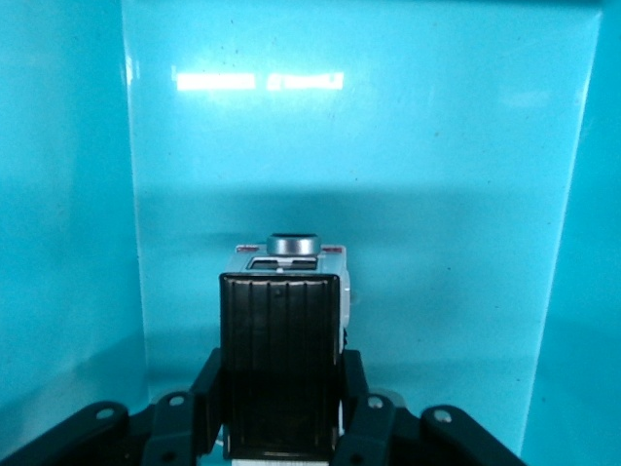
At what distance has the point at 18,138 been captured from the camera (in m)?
0.113

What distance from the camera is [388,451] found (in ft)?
0.297

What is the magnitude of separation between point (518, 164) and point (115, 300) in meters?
0.205

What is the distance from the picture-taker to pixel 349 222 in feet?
0.623

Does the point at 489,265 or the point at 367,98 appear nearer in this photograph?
the point at 367,98

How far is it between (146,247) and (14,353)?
0.078 metres

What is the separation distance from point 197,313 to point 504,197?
0.169m

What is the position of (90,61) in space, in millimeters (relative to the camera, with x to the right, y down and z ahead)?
(-85, -66, 145)

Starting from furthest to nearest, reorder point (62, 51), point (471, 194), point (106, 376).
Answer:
point (471, 194) → point (106, 376) → point (62, 51)

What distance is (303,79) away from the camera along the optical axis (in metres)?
0.174

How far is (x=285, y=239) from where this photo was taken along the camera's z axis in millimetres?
147

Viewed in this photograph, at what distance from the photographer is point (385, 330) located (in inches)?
8.00

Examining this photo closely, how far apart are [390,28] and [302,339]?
0.467ft

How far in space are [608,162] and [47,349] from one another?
239 millimetres

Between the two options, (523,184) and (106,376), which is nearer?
(106,376)

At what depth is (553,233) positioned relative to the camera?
196 millimetres

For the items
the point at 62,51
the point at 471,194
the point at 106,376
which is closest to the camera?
the point at 62,51

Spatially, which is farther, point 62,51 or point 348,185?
point 348,185

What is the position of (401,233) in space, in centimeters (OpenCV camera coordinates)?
(4.6, 0.0, 19.2)

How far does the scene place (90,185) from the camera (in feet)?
0.489

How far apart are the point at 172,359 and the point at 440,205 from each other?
0.530 ft

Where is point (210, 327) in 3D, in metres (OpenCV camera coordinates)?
(-0.052, 0.049, 0.198)

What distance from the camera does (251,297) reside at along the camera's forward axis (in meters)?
0.133
